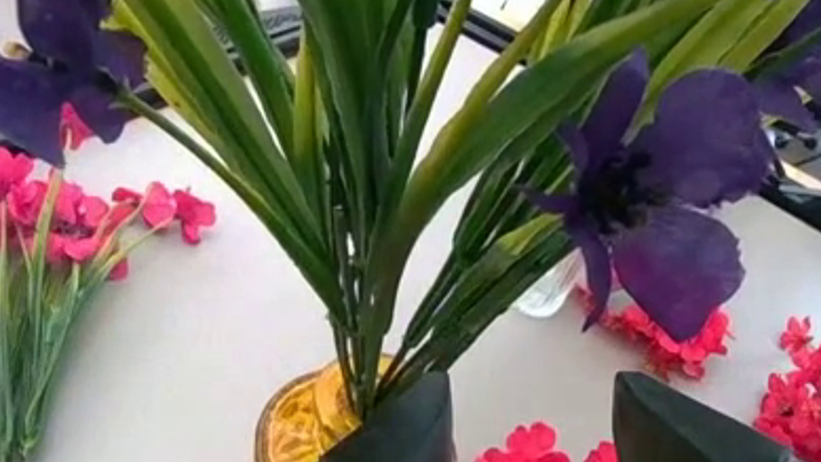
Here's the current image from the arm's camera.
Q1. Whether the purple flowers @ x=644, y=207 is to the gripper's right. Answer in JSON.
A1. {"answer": true}

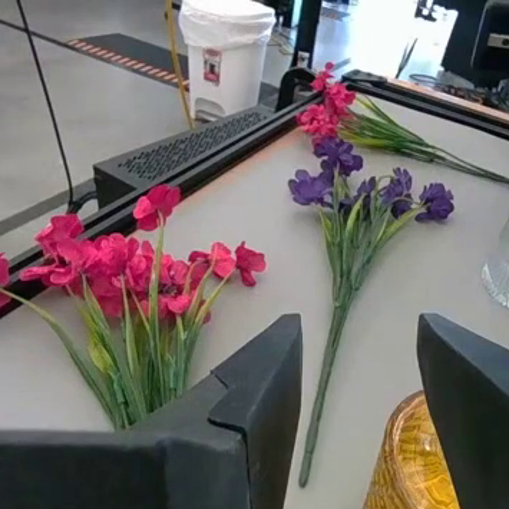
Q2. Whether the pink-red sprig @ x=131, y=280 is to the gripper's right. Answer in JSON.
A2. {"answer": false}

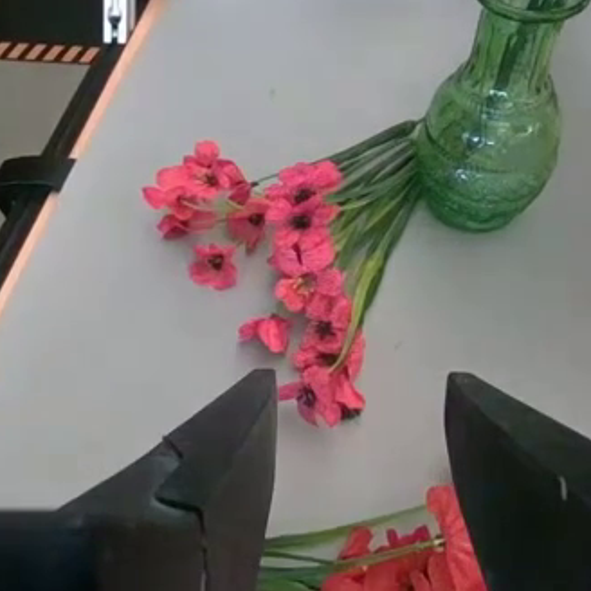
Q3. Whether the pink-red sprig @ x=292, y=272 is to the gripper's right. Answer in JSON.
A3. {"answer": false}

